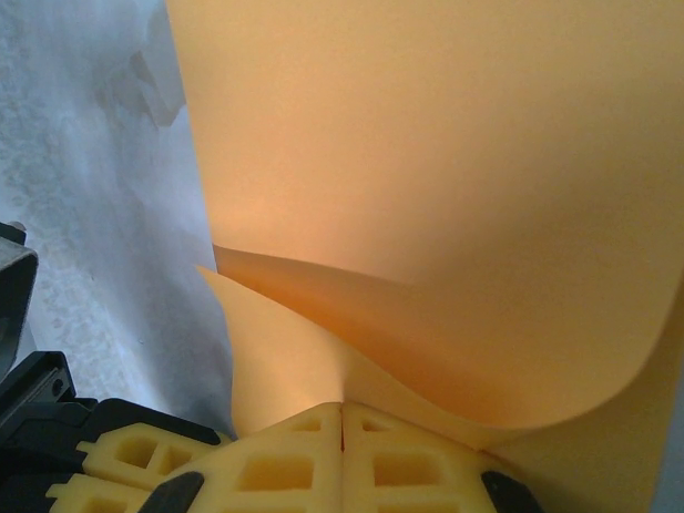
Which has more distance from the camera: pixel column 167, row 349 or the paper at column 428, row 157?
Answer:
pixel column 167, row 349
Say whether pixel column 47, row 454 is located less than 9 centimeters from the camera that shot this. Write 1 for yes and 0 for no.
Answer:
0
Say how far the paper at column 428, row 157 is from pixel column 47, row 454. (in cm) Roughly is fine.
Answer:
13
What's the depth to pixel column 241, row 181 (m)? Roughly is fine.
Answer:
0.10
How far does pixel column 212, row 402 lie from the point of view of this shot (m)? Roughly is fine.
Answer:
0.15
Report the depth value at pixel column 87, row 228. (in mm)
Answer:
204
